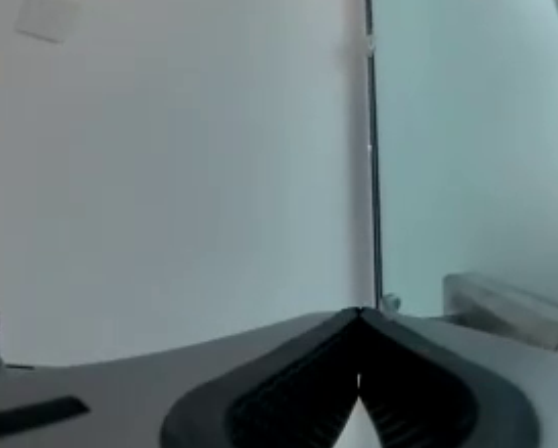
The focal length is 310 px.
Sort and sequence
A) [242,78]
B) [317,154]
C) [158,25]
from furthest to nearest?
1. [317,154]
2. [242,78]
3. [158,25]

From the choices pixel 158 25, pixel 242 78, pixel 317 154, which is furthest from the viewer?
pixel 317 154

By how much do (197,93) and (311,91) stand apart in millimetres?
367

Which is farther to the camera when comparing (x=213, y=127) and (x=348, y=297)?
(x=348, y=297)

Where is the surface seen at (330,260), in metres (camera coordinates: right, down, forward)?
(0.146, 0.110, 0.907)

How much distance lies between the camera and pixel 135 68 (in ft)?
1.915

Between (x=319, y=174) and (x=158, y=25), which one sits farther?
(x=319, y=174)

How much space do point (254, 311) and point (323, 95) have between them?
65.6 centimetres

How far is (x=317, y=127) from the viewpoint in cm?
88.7

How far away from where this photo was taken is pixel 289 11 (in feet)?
2.675

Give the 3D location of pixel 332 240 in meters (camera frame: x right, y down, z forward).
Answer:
(0.155, 0.051, 0.916)

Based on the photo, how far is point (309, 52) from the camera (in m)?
0.868

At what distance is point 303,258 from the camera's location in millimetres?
848

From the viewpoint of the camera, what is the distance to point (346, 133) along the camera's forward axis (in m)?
0.957

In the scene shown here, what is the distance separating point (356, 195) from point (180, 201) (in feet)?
1.837

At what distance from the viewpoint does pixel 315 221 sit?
0.876 m

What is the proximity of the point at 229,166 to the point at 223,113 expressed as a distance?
12.7cm

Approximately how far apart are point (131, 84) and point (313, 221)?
0.563 meters

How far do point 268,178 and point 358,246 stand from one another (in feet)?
1.294

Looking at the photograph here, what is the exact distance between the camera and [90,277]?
21.79 inches

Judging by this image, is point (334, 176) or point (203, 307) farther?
point (334, 176)

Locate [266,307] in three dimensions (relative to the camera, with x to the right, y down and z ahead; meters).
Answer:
(-0.033, 0.203, 0.772)

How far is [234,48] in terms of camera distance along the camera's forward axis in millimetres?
715
